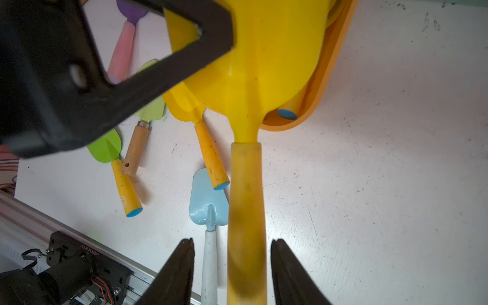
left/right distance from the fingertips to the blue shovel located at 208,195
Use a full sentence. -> The lateral move that lines the hand up with the blue shovel located at 208,195 is 46mm left.
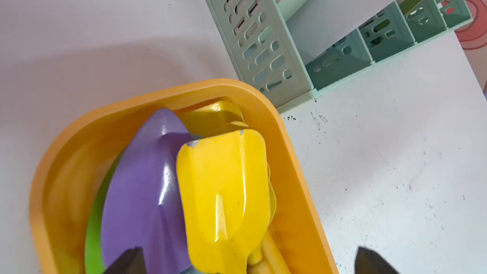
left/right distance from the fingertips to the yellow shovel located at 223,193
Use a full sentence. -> The lateral move that lines the hand up with the yellow shovel located at 223,193 is 16mm left.
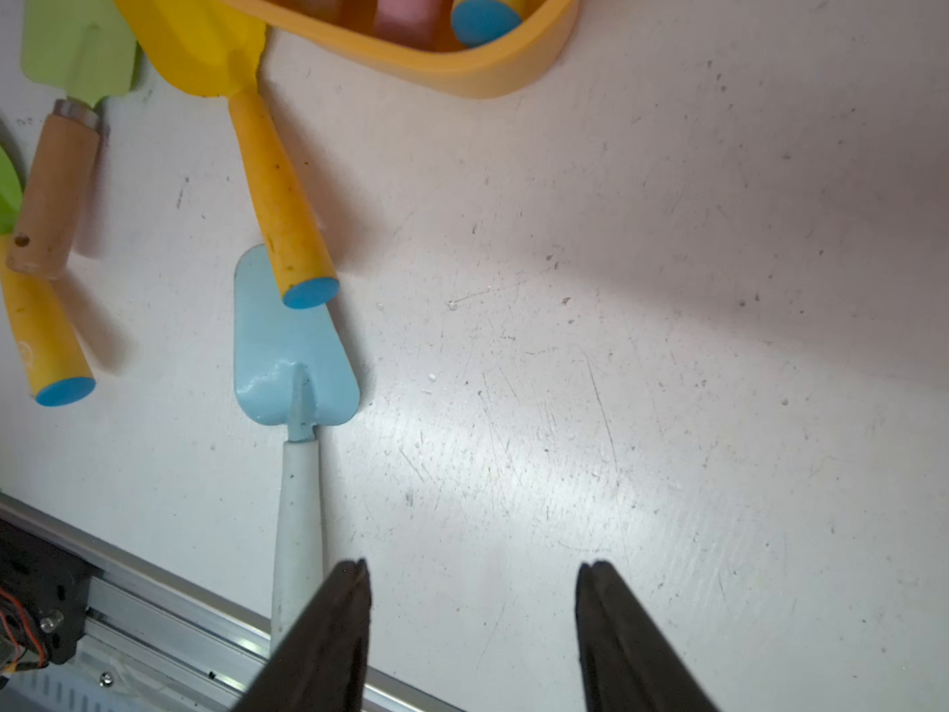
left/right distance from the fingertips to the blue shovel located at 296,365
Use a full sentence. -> The lateral move that lines the hand up with the blue shovel located at 296,365 is 99mm left.
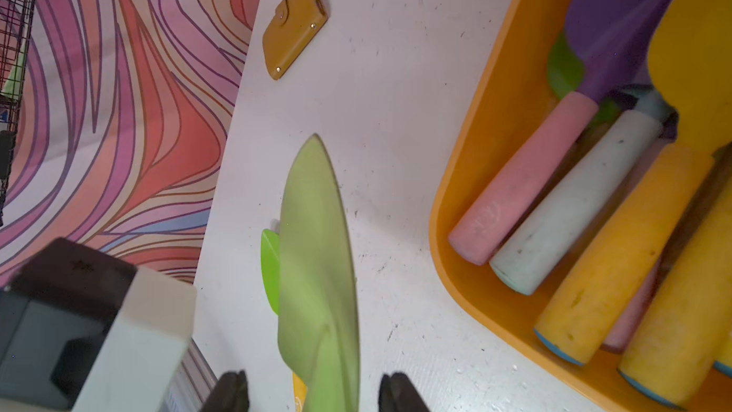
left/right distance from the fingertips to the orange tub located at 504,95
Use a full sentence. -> The lateral move that lines the hand up with the orange tub located at 504,95 is 114mm right.
